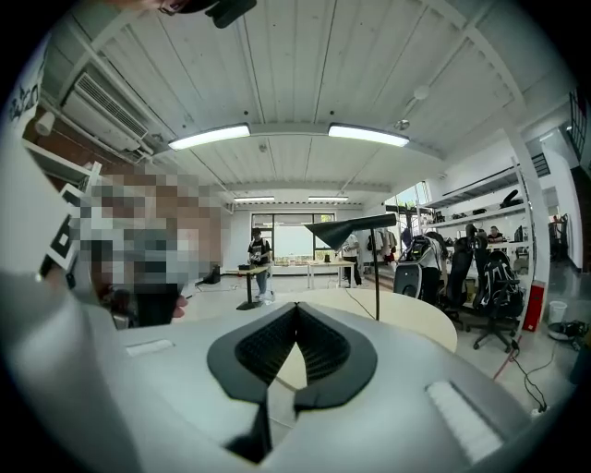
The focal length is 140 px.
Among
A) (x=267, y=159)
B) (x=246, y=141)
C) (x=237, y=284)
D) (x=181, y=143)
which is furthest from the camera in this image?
(x=237, y=284)

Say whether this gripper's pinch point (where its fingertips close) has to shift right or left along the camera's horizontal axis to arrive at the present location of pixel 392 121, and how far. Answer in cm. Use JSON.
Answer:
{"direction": "right", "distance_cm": 116.5}

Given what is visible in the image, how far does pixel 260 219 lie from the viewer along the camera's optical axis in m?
4.067

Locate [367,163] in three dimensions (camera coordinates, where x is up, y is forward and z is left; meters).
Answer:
(1.300, 2.231, -1.252)

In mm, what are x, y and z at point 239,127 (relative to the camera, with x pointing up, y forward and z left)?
(1064, 1123, 578)

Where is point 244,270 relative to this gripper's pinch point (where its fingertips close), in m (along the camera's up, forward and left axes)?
(-0.442, 1.781, 0.759)

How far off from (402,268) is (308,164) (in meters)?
2.179

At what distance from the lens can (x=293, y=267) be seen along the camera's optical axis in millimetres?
4010

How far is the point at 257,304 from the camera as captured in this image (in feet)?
6.750

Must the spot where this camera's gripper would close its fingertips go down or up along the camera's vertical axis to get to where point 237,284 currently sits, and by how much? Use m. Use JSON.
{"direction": "down", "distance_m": 1.179}

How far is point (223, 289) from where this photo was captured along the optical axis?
9.170 feet

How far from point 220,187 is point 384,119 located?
10.804 feet

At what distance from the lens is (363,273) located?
13.345 feet

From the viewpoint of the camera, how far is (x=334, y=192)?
345.2 cm

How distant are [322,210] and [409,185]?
2.356 meters

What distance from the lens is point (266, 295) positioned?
2.489 metres

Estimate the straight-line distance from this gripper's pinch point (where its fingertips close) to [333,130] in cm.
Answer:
163.8

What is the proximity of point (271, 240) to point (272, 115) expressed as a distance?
3152mm

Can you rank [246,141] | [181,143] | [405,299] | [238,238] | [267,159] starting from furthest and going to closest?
1. [238,238]
2. [267,159]
3. [246,141]
4. [181,143]
5. [405,299]

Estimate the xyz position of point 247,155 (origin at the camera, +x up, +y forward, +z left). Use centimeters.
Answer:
(131.9, 205.2, 84.3)

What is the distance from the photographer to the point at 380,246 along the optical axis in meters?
4.097

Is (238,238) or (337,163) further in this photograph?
(238,238)

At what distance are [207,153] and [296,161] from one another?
1.519 meters

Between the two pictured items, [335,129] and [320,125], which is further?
[320,125]

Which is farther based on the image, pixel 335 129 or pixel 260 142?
pixel 260 142

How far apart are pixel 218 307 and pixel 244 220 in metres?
2.673

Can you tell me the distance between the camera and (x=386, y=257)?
4.114 metres
